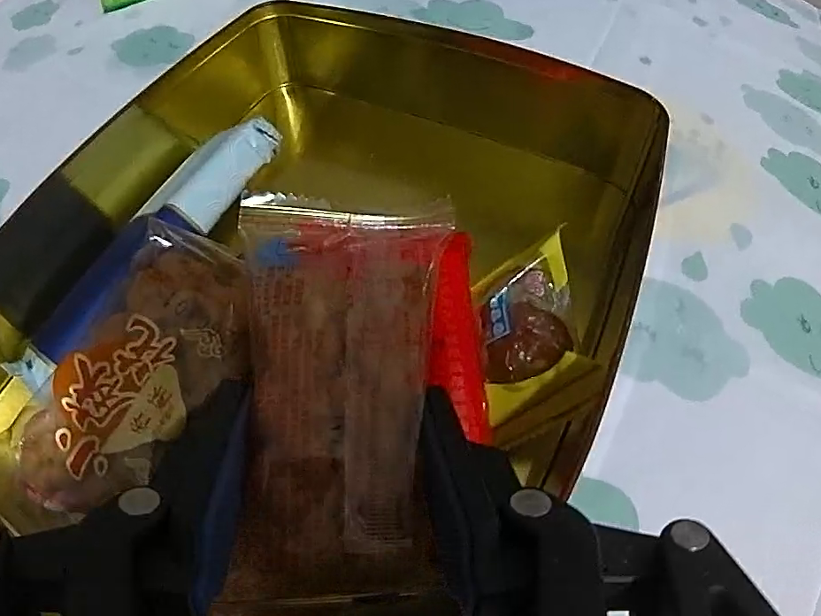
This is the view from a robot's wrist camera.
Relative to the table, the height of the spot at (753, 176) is 0 inches.
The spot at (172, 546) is 3 inches above the table.
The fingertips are 1 inch off the table.
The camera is 6 inches above the table.
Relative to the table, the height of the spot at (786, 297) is 0 inches.
